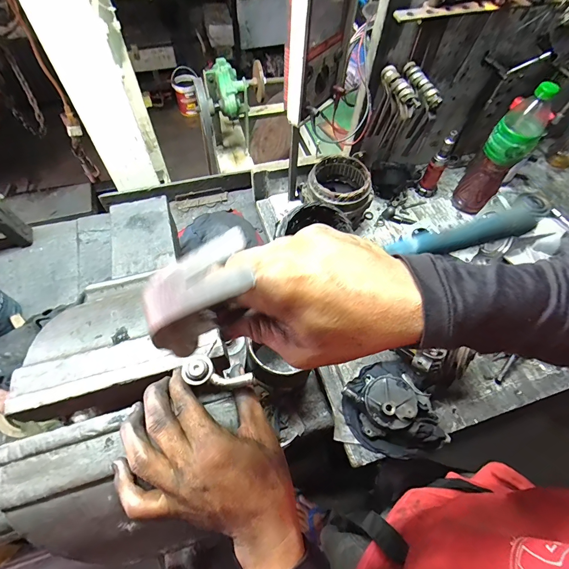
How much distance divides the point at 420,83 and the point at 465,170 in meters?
0.364

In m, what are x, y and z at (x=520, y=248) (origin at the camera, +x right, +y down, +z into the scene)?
(0.468, -0.072, 0.643)

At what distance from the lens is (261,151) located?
188.5 cm

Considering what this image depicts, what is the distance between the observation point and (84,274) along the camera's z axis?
0.684 meters

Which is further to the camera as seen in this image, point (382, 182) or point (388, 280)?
point (382, 182)

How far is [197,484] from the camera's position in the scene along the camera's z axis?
0.779 ft

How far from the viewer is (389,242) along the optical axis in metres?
0.729

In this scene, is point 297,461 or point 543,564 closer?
point 543,564

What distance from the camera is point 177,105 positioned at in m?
2.447

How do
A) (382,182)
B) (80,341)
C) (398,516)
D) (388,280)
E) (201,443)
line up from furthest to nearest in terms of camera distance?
(382,182), (398,516), (80,341), (201,443), (388,280)

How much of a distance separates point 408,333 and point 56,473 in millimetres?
298

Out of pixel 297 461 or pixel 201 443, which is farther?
pixel 297 461

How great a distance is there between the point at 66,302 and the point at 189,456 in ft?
1.801

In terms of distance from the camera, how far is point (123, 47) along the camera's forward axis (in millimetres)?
841

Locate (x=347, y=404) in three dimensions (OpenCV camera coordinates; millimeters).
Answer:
(101, 194, 522)

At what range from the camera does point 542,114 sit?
0.587 m

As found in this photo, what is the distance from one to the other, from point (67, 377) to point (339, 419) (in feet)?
1.283

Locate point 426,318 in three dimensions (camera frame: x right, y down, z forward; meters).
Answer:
(0.078, 0.019, 0.179)

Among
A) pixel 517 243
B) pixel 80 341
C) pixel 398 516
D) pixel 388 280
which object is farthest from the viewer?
pixel 517 243

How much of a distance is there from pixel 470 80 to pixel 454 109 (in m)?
0.060

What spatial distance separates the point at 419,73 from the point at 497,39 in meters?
0.184

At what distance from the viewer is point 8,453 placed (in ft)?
0.882

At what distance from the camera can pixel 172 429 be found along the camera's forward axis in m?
0.250
